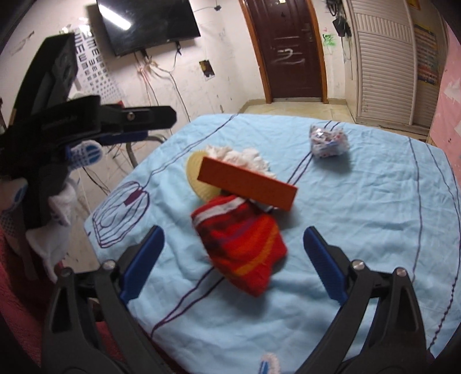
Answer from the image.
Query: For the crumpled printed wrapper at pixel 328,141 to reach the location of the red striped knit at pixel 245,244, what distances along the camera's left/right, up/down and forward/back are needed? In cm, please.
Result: 11.3 left, 9.8 down, 7.5 back
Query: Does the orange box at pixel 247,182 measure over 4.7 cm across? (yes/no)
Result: No
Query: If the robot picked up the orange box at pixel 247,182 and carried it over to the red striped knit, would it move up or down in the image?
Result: down
